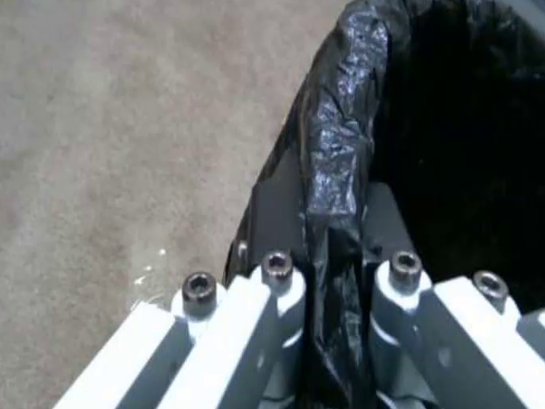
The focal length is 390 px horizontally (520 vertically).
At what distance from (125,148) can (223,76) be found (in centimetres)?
25.7

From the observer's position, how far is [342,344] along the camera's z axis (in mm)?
90

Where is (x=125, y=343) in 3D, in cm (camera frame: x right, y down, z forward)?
(-2.8, 2.0, 7.6)

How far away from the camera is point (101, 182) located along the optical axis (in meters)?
0.55

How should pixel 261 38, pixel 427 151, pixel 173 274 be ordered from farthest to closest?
pixel 261 38 → pixel 173 274 → pixel 427 151

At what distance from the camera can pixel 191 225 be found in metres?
0.55

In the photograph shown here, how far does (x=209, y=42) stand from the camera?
834mm

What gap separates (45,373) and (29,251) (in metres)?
0.12

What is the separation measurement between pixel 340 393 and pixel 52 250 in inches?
18.61

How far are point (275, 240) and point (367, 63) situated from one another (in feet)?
0.20

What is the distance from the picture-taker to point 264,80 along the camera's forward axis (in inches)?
31.91

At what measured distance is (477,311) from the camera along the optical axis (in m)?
0.07

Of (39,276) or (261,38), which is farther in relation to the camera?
(261,38)

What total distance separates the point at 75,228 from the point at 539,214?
0.49 m

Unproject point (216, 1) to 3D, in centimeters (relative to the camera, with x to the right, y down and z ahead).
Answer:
(-14.0, -38.2, 95.5)

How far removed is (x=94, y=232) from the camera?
0.50m

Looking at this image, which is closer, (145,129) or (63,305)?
(63,305)

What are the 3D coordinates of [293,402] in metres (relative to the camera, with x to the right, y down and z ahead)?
(0.005, 0.036, 0.097)

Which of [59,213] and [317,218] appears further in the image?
[59,213]

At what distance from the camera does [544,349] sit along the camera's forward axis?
0.241 ft

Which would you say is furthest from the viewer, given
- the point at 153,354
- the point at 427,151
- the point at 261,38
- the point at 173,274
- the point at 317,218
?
the point at 261,38

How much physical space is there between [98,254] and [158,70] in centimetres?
34.0

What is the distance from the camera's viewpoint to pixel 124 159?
1.904 feet
